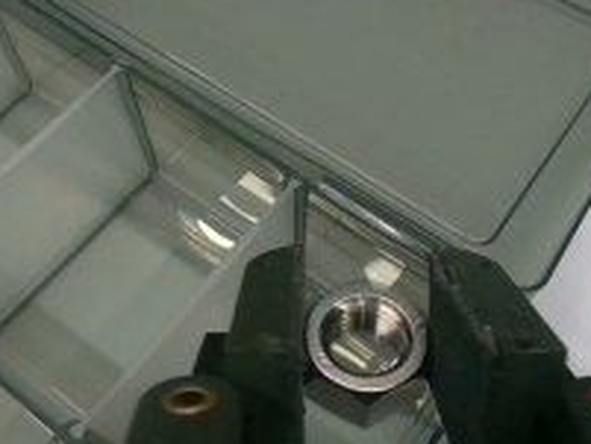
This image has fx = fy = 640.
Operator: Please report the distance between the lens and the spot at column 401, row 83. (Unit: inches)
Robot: 7.5 in.
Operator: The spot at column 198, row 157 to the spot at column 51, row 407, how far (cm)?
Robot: 7.4 cm.
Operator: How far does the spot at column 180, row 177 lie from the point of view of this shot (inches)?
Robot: 6.9 in.
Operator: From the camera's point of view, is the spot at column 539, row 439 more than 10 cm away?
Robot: No.
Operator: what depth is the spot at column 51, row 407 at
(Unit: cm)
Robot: 14.5 cm.
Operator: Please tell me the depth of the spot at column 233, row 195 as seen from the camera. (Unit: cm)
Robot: 17.3 cm.
